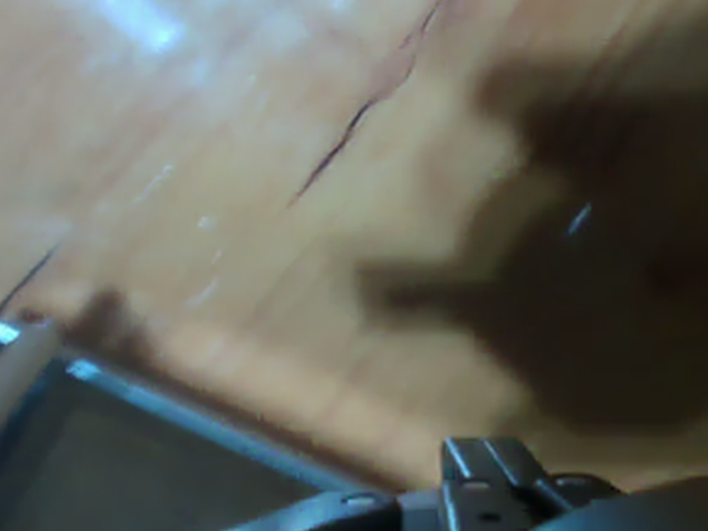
The camera's distance to the spot at (624,456) comes out to 19.1in.
The spot at (458,152) appears at a camera distance of 17.6in.
The spot at (594,244) lies at a distance from the spot at (368,176) of about 3.8in.
The distance between the lens and the spot at (91,30) is 17.0in.
The distance from the camera to the spot at (551,451) is 19.1in.
The camera is separated from the spot at (222,110) by 17.4in.
Seen from the camera, the spot at (368,176) lies at a depth of 17.7in.
